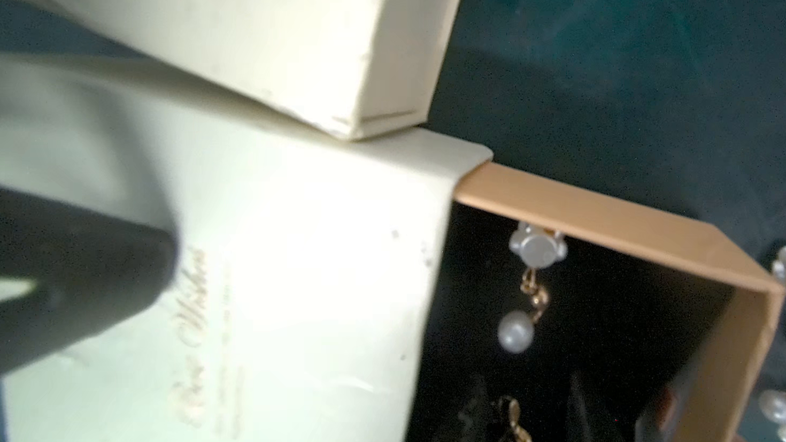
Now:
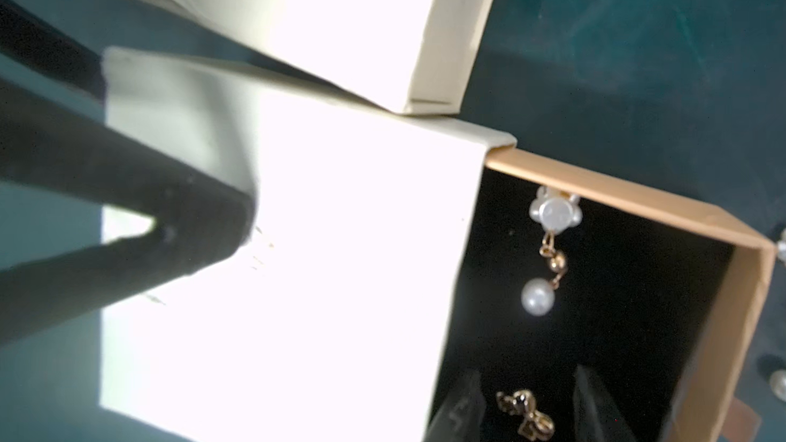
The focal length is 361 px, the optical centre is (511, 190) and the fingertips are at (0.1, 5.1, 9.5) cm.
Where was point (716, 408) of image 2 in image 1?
out of view
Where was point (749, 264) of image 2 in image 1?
[754, 307]
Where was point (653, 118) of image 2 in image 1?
[644, 129]
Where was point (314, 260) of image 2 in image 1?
[255, 307]
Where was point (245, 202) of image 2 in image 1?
[163, 243]
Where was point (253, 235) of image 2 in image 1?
[178, 280]
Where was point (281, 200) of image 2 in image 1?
[214, 236]
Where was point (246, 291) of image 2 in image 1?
[178, 341]
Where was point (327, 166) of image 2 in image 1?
[263, 200]
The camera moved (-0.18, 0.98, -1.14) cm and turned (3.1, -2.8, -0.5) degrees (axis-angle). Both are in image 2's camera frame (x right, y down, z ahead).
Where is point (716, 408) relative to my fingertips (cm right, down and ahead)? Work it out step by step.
Same point in image 1: out of view, so can't triangulate
Depth ≈ 8.0 cm
Right of the camera ≈ 4.6 cm
Down from the camera ≈ 4.5 cm
From the fingertips = (right, down, depth) − fingertips = (4.6, 4.5, 8.0) − (0.1, 5.1, 9.5) = (4.5, -0.6, -1.5) cm
Would the fingertips close on that exact spot? maybe
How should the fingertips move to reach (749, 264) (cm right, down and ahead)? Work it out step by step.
Same point in image 1: (754, 307)
Lens distortion: small
Without the rotation = (754, 307) rotated by (-3.1, 2.8, 0.5) degrees = (785, 336)
Shift in y = 336 − 264 = 72 px
Pixels from centre = 336 − 190 = 146 px
Depth = (focal length × move down − pixels from centre × move ahead) ÷ shift = (361 × 0.98 − 146 × (-1.14)) ÷ 72 = (353.78 − (-166.44)) ÷ 72 = 520.22 ÷ 72 = 7.2 cm
Right of the camera = (x − centre x) × depth ÷ focal length = (749 − 511) × 7.2 ÷ 361 = 4.7 cm
Down from the camera = (y − centre y) × depth ÷ focal length = (264 − 190) × 7.2 ÷ 361 = 1.5 cm
From the fingertips = (right, down, depth) − fingertips = (4.7, 1.5, 7.2) − (0.1, 5.1, 9.5) = (4.6, -3.6, -2.3) cm
Would the fingertips close on that exact spot? no
